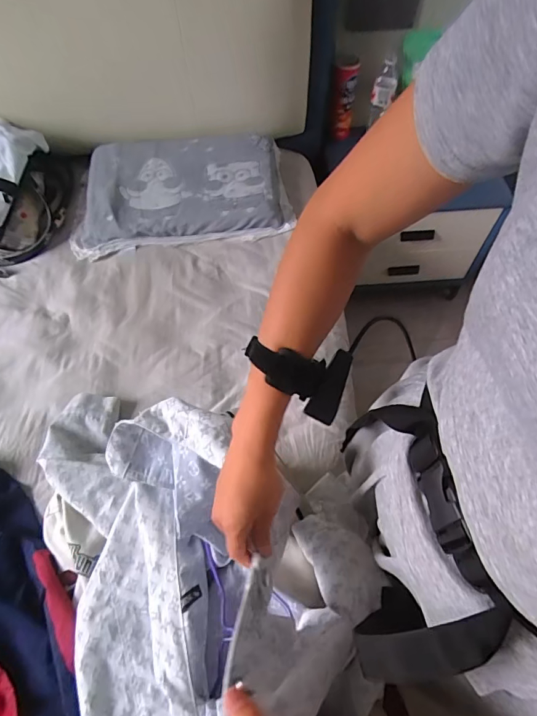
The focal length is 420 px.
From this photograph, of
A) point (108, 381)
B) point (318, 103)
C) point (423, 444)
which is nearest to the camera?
point (423, 444)

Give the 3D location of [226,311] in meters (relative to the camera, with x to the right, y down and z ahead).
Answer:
(-0.097, -0.108, 0.977)

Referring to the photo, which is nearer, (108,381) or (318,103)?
(108,381)

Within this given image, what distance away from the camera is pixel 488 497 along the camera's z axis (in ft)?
0.775

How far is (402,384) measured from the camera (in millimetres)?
416

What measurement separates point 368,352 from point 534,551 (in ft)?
4.402

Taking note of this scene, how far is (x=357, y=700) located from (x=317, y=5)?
1297 millimetres

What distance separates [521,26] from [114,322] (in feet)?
3.065

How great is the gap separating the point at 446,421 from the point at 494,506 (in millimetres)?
66

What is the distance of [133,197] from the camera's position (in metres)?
1.119

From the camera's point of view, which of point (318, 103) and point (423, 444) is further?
point (318, 103)

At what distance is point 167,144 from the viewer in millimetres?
1127

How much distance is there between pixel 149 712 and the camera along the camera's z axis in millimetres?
517

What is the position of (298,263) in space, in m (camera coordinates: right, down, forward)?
(0.025, -0.078, 0.346)

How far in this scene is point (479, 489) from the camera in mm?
244

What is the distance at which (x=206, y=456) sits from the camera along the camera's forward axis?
47.7 cm

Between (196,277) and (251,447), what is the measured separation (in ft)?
2.464

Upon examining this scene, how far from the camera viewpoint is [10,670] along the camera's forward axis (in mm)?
575

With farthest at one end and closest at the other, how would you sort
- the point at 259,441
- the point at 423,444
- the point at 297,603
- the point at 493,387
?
the point at 297,603 > the point at 259,441 > the point at 423,444 > the point at 493,387

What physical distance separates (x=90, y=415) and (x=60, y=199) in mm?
797

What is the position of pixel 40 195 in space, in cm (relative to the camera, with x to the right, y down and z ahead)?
(-59.7, -42.5, 110.9)

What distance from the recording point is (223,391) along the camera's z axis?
2.901 ft

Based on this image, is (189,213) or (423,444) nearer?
(423,444)
